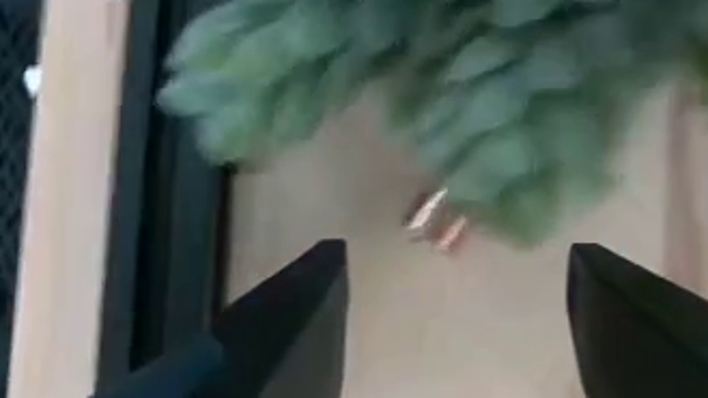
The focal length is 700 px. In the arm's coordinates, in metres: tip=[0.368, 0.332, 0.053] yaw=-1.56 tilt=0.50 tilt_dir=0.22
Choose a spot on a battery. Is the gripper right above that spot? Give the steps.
Battery: at (435, 218)
Spot straight below the gripper: (472, 270)
Gap right in the image ≈ -0.008 m
Gap up in the image ≈ 0.011 m
Image right, in the arm's axes = (cos(yaw), sin(yaw)) = (cos(-1.56), sin(-1.56)) = (0.011, -1.000)
Image up, in the arm's axes = (-sin(yaw), cos(yaw)) = (1.000, 0.011)
Move = gap right × image right + gap up × image up = -0.008 × (0.011, -1.000) + 0.011 × (1.000, 0.011) = (0.011, 0.008) m
Target = tip + move = (0.368, 0.332) + (0.011, 0.008) = (0.379, 0.340) m
Length of the move = √(0.011² + 0.008²) = 0.014 m
Lined up (within 0.02 m)? 0.014 < 0.02, so yes
